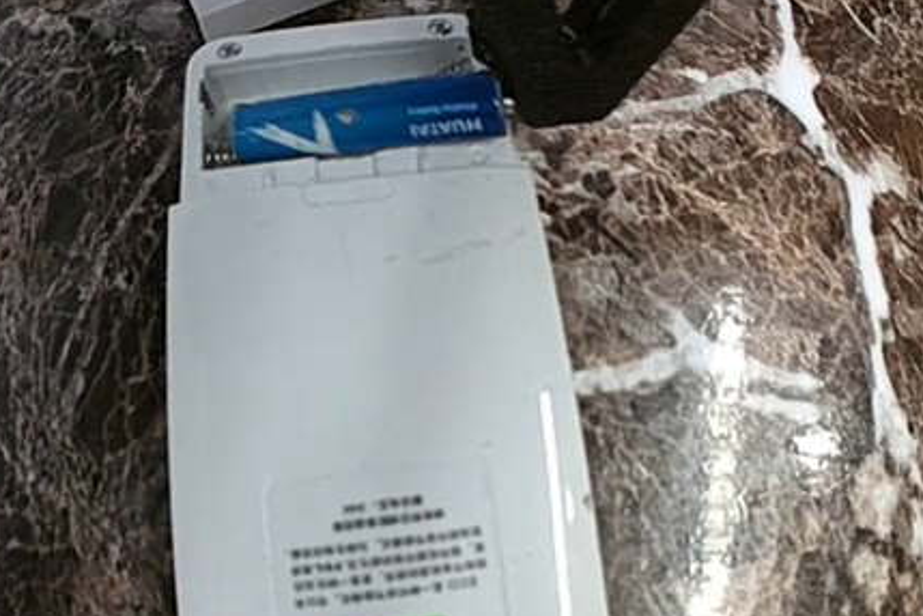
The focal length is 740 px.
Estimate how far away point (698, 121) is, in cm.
12.9
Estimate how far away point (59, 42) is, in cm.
13.6
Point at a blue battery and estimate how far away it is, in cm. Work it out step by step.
Pixel: (457, 106)
Opposite edges: (233, 136), (502, 102)
Size in the image = √((502 - 233)² + (136 - 102)²) = 271 px
Real size ≈ 4.1 cm
Depth = focal length × real size / size in the image = 740 × 4.1 / 271 = 11.2 cm
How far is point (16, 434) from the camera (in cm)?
11.1
